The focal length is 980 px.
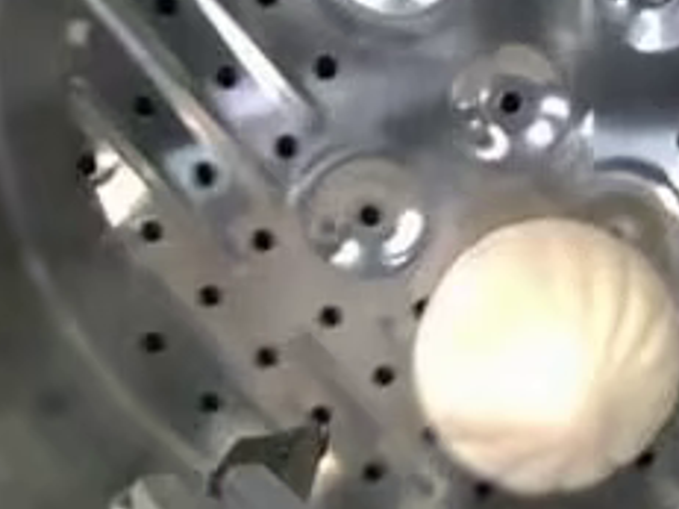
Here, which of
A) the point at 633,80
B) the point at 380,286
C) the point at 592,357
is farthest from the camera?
the point at 380,286

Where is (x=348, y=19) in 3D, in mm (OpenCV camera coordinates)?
(3, -64, 266)

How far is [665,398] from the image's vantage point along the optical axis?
0.842 ft

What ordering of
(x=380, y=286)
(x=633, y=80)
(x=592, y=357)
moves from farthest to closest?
1. (x=380, y=286)
2. (x=633, y=80)
3. (x=592, y=357)

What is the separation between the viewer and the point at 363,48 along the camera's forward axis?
26.9 cm

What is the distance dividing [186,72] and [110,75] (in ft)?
0.068

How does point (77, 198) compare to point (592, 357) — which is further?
point (77, 198)

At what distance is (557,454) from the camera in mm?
254

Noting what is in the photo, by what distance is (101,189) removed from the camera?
28.4cm

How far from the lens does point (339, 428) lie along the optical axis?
0.303m

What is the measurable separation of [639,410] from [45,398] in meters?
0.156

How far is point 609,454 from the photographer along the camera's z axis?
254 mm

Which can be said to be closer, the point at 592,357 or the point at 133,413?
the point at 592,357

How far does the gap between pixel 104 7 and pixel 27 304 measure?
8.3 centimetres

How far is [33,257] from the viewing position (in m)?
0.282

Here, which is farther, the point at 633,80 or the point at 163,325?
the point at 163,325

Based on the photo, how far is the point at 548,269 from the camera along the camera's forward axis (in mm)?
255

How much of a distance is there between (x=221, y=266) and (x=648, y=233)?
12.5 cm

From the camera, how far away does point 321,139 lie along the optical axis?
0.909ft

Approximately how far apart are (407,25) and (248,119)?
5.1 centimetres

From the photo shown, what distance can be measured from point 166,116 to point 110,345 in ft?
0.227

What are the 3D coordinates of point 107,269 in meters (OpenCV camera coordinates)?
(-0.065, 0.004, 0.290)

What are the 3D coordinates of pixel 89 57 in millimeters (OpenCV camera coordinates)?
(-67, -54, 274)
